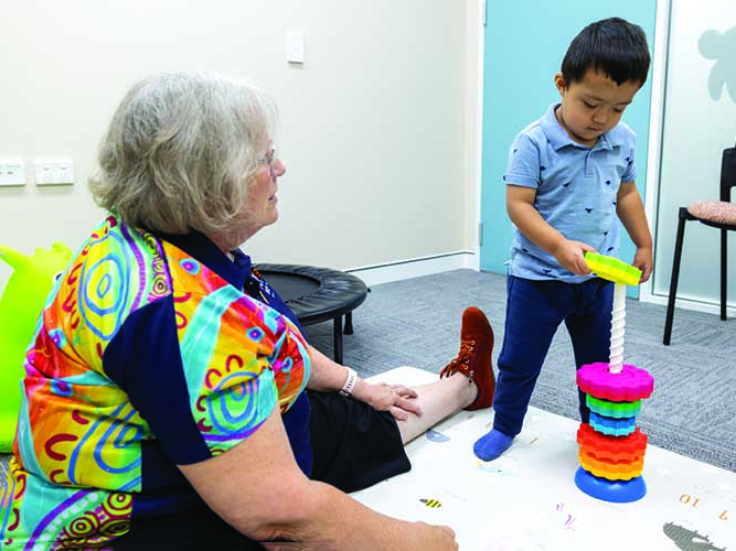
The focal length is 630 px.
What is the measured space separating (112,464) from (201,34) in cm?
229

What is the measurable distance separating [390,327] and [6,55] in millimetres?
1734

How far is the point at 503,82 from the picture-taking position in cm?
350

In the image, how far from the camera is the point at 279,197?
118 inches

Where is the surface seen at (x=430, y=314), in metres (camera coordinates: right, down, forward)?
(0.28, 0.18, 2.85)

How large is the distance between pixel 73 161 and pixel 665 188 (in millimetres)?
2547

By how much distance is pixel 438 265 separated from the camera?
380 centimetres

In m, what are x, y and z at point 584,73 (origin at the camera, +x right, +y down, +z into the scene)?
(0.44, -0.41, 1.27)

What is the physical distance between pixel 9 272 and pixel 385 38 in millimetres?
2102

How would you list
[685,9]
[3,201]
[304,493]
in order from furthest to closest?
1. [685,9]
2. [3,201]
3. [304,493]

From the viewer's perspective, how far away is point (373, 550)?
857 millimetres

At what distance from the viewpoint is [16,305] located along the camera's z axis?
5.21 ft

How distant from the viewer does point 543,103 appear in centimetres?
331

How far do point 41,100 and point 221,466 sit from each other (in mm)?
2087

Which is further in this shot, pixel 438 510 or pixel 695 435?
pixel 695 435

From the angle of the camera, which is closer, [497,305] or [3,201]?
[3,201]

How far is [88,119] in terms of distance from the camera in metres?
2.47

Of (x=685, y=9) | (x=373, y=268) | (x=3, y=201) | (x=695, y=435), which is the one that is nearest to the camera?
(x=695, y=435)

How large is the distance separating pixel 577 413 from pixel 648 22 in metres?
1.98

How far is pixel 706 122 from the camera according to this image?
2717 millimetres

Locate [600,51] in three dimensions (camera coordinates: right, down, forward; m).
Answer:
(0.46, -0.44, 1.23)

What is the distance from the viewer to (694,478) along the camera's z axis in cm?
134

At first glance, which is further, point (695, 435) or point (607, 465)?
point (695, 435)
